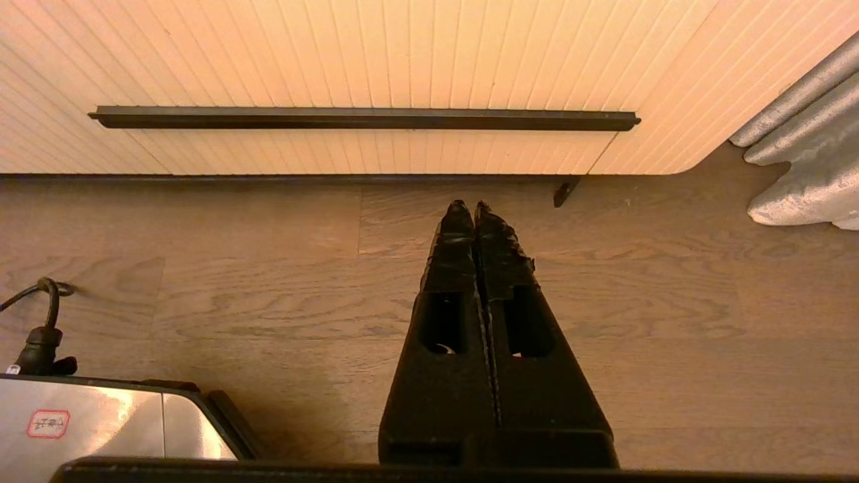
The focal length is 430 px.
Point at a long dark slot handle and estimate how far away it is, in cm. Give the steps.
Position in the image: (362, 119)
Endpoints: (90, 117), (641, 120)
Apparent size = sqrt((641 - 90)**2 + (120 - 117)**2) = 551 px
Actual size ~ 66.1 cm
Distance = focal length * actual size / apparent size = 430 * 66.1 / 551 = 51.6 cm
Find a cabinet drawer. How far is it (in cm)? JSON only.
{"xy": [376, 68], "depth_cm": 44.9}
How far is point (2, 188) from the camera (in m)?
0.821
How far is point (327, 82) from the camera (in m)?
0.471
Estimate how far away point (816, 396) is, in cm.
67.3
